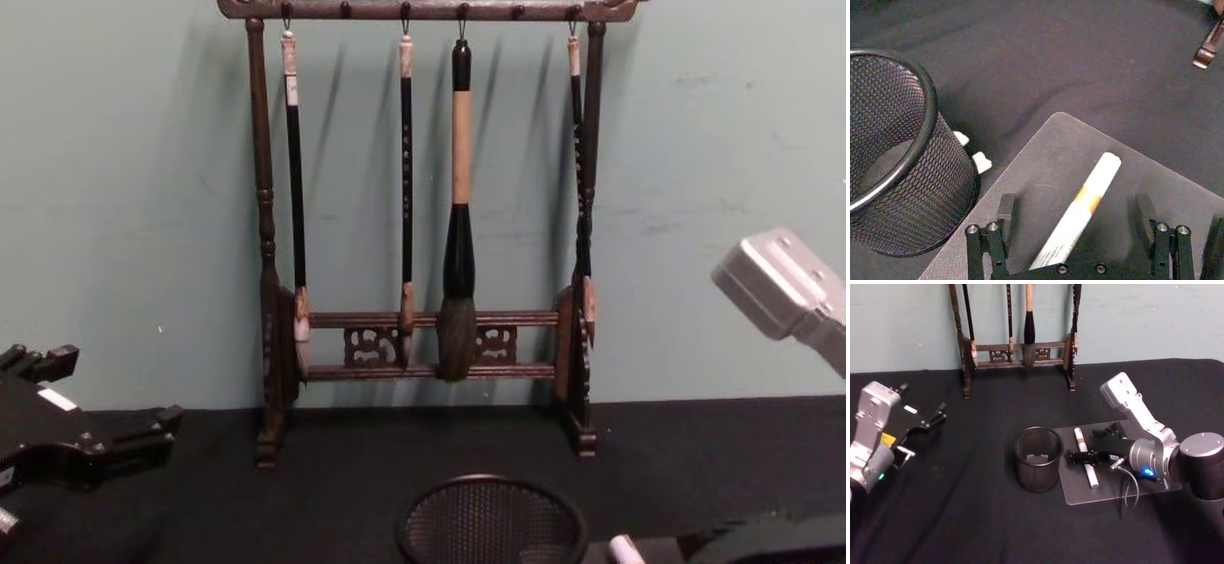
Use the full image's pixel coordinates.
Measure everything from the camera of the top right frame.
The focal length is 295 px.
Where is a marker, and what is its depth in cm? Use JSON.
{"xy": [1081, 204], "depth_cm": 18.3}
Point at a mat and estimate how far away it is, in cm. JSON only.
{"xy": [1042, 162], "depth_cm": 21.4}
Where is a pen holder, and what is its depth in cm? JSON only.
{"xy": [899, 177], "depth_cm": 10.9}
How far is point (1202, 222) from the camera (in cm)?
19.3
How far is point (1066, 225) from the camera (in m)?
0.176
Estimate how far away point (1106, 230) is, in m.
0.189
